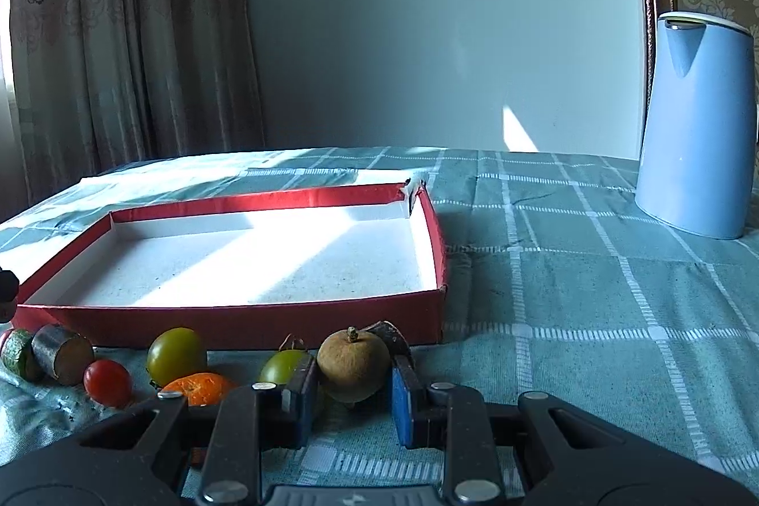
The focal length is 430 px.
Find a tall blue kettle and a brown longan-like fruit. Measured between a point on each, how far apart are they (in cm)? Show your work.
Tall blue kettle: pixel (697, 127), depth ≈ 31.0 cm
Brown longan-like fruit: pixel (353, 363), depth ≈ 13.6 cm
Offset across the image ≈ 38.5 cm
Depth offset = 31.0 − 13.6 = 17.4 cm
Total distance = √(offset across the image² + depth offset²) = √(38.5² + 17.4²) = 42.2 cm
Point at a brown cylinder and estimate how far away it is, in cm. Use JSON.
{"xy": [62, 352], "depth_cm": 20.4}
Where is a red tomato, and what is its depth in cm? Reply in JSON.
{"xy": [108, 382], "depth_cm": 19.6}
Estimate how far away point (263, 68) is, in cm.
136.4
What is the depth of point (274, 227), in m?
0.40
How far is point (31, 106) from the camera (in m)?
0.79
